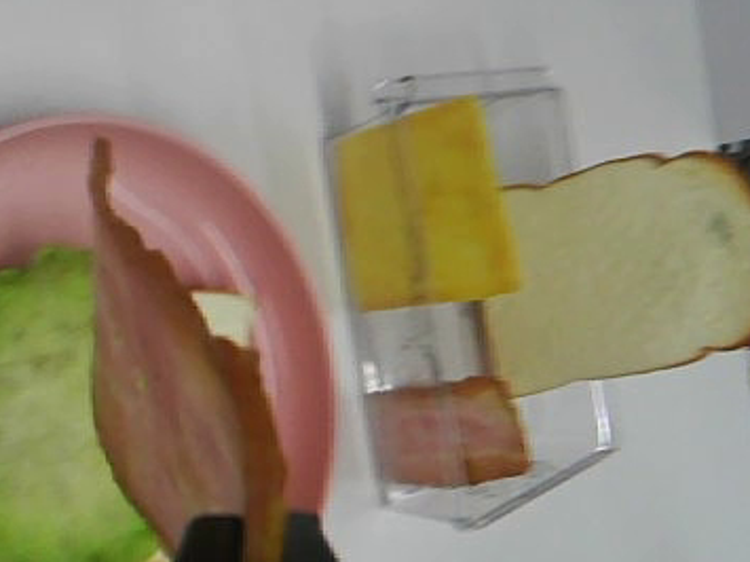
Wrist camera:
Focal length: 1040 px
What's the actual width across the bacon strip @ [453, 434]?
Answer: 0.043 m.
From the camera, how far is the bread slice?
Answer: 0.492 m.
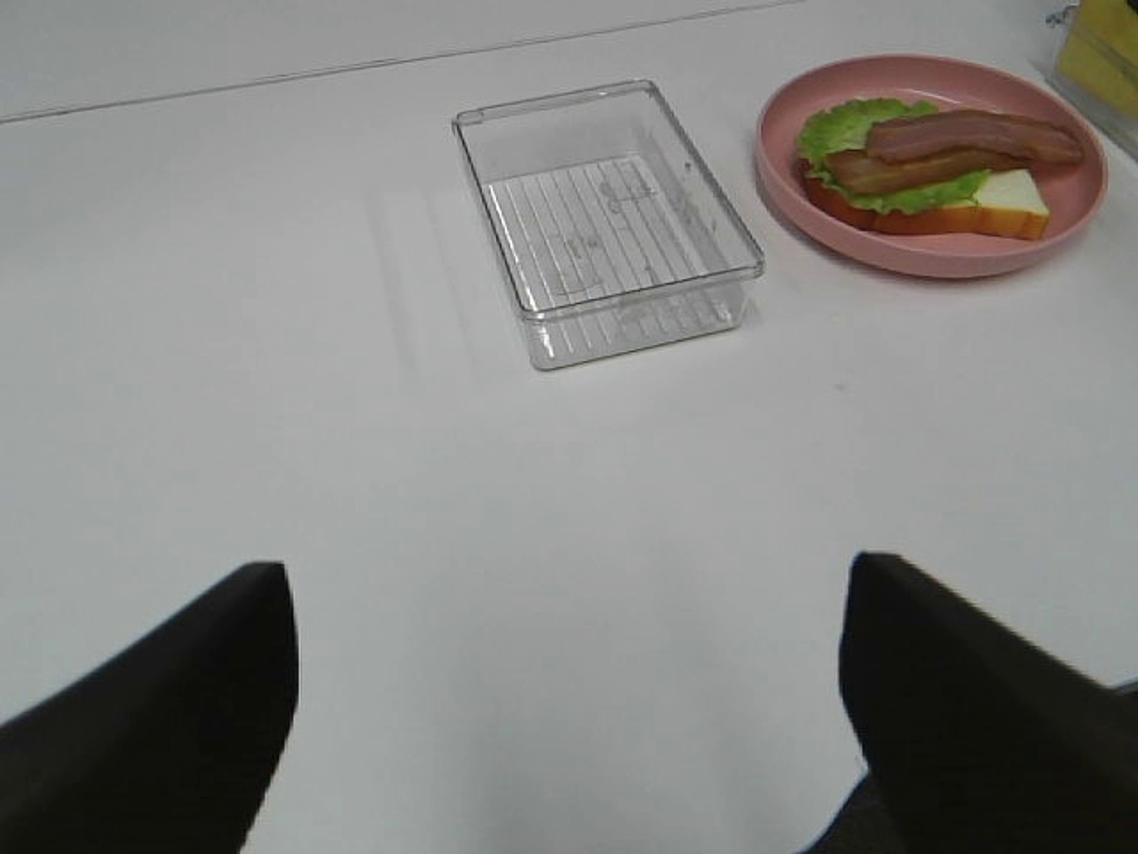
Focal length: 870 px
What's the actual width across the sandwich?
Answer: 0.077 m.
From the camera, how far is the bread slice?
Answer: 0.516 m.
